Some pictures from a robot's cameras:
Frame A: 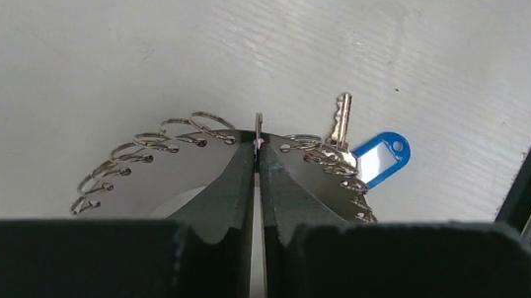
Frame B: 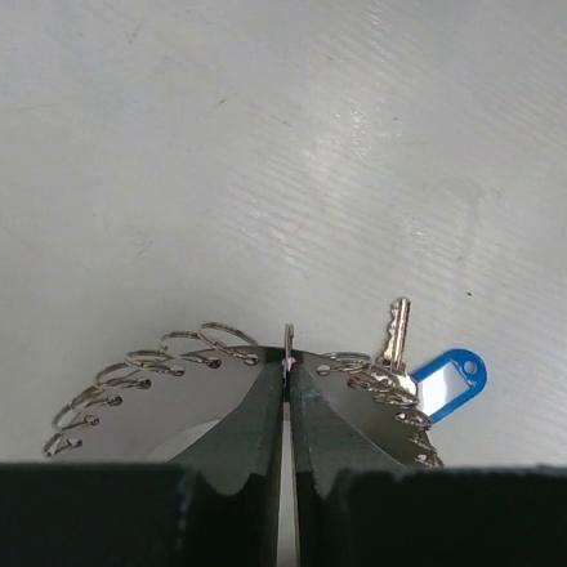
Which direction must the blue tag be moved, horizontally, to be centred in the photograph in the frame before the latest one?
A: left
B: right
A
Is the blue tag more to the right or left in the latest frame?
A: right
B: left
A
